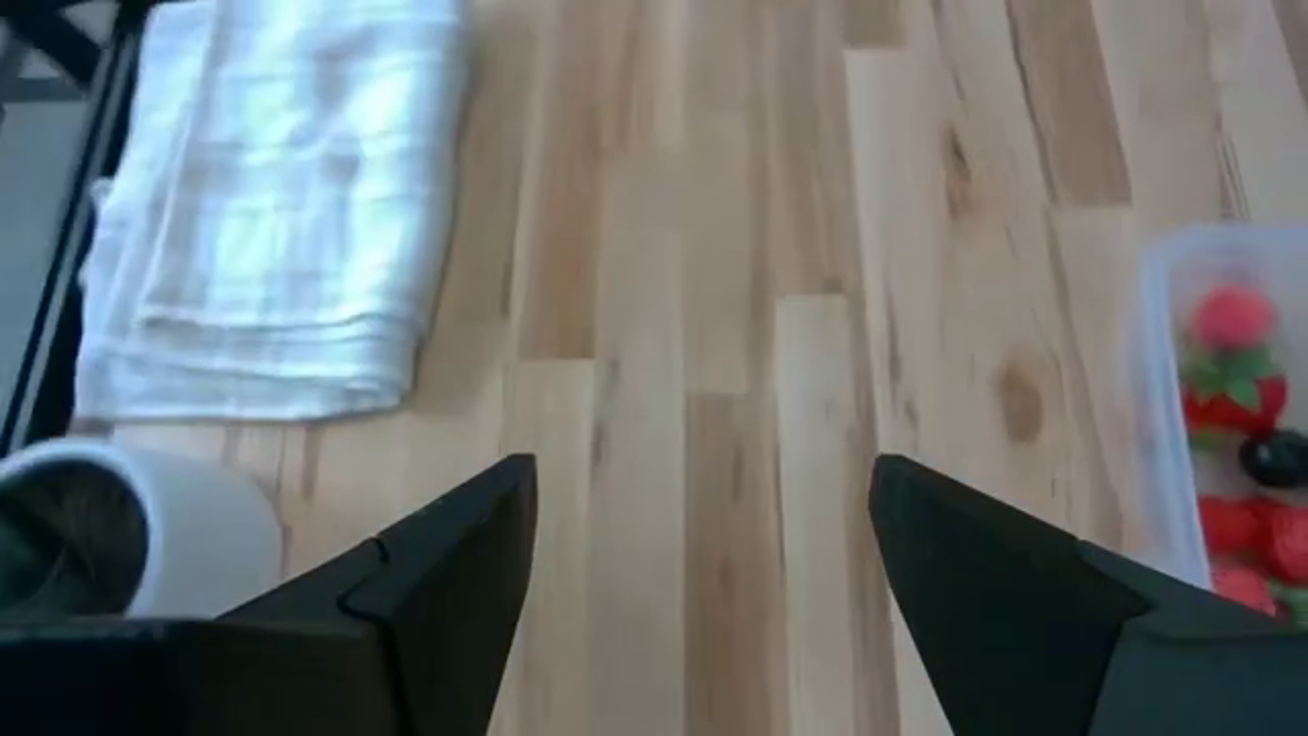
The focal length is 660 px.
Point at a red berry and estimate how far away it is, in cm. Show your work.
Pixel: (1229, 520)
Opposite edges: (1230, 499), (1230, 553)
Apparent size = 553 - 499 = 54 px
Physical size ≈ 2.1 cm
Distance from the camera = focal length × physical size / apparent size = 660 × 2.1 / 54 = 25.7 cm
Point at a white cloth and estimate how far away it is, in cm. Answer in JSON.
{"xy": [266, 258], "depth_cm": 33.2}
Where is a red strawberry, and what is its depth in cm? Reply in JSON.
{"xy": [1233, 324], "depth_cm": 27.6}
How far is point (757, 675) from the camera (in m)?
0.279
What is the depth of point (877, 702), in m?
0.272
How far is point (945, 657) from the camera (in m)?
0.086
